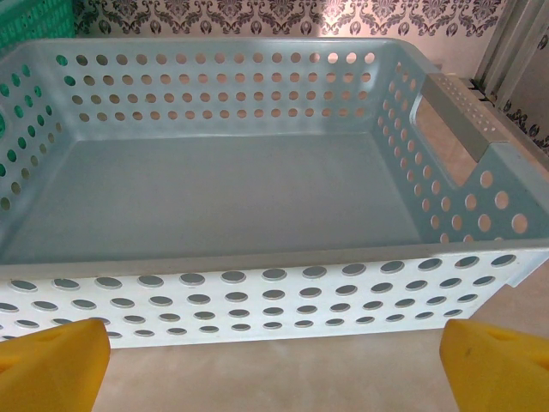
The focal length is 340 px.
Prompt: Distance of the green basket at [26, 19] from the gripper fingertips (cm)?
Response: 31.2 centimeters

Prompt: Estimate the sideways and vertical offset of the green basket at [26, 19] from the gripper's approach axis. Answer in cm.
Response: left by 19.2 centimeters, up by 9.2 centimeters

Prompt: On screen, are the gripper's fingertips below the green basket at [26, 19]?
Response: yes

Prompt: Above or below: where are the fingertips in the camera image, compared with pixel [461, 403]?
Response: above

